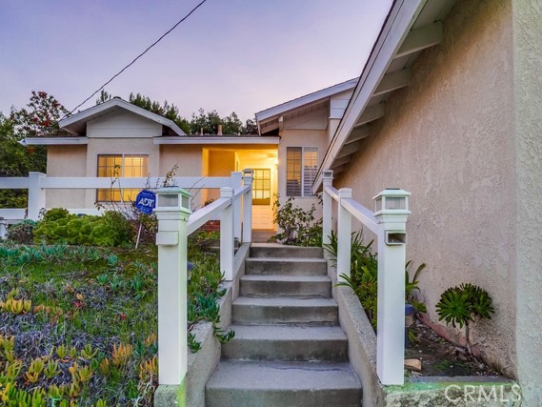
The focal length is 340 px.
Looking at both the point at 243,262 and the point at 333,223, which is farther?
the point at 333,223

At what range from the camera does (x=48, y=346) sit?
2.33 meters

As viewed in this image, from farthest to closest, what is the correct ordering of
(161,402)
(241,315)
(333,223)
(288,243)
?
(333,223), (288,243), (241,315), (161,402)

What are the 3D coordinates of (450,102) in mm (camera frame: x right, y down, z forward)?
(1450, -817, 2720)

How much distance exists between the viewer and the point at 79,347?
2376 mm

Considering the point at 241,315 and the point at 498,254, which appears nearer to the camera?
the point at 498,254

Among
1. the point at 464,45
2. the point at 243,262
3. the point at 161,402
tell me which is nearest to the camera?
the point at 161,402

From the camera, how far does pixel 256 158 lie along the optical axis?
12.1m

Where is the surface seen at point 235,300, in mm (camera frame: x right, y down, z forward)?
(-372, 1033, 3651)

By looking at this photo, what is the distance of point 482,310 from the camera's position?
208cm

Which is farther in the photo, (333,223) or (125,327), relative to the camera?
(333,223)

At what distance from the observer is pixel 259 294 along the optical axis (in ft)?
13.0

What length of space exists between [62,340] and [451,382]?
253 cm

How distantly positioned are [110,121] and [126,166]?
57.3 inches

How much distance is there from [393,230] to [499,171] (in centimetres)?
80

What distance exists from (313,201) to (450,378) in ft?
24.5

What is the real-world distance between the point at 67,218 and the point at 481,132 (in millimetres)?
5607

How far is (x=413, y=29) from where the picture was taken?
2822 mm

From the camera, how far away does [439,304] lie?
225 centimetres

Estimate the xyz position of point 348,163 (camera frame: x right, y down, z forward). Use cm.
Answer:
(152, -79, 666)

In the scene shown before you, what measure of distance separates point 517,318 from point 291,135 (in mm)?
8317

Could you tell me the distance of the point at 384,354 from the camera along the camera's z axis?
1.99 m

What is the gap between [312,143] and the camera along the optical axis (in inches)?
382
